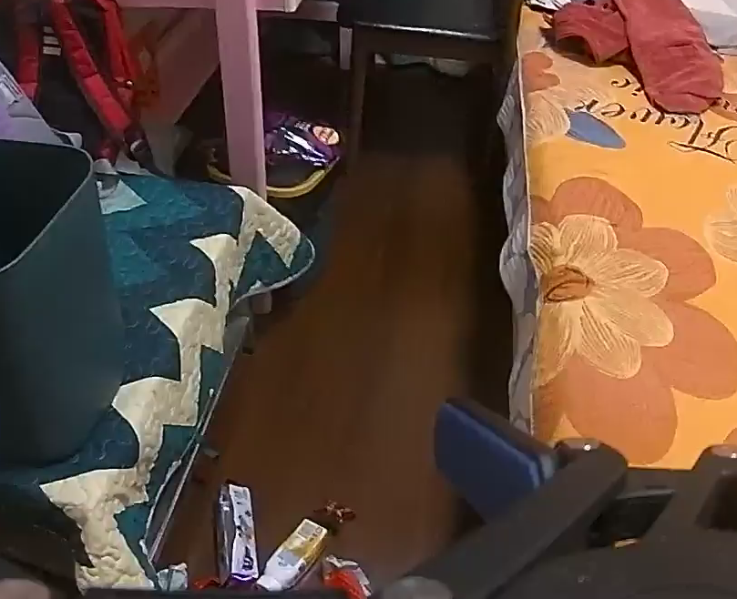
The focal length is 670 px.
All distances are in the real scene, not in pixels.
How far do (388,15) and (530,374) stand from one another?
39.00 inches

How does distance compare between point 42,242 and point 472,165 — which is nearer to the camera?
point 42,242

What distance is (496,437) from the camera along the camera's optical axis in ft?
0.357

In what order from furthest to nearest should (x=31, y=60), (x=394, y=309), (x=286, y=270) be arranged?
1. (x=394, y=309)
2. (x=286, y=270)
3. (x=31, y=60)

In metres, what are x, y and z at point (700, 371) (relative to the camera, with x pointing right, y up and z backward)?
(0.431, -0.098, -0.795)

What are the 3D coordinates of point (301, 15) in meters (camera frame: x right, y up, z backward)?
(-0.190, 0.911, -2.047)

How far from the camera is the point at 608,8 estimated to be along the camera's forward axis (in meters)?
1.448

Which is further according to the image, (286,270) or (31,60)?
(286,270)

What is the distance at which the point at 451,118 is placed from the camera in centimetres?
196.9

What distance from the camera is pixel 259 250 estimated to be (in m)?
1.120

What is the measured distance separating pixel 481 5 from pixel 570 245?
3.049 ft

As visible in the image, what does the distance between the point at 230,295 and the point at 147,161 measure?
275mm

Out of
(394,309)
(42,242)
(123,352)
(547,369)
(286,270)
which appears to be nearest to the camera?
(42,242)

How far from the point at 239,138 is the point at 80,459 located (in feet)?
2.007

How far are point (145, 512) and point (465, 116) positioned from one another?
1.550 metres

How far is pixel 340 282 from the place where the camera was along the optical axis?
1460 millimetres

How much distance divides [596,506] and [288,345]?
1259 mm

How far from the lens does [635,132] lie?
3.955ft

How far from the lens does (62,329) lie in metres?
0.582

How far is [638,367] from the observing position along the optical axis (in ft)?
2.630

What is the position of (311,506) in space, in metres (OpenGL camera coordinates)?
(-0.084, -0.341, -1.080)

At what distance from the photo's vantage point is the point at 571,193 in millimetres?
1053

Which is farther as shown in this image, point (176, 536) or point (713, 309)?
point (176, 536)
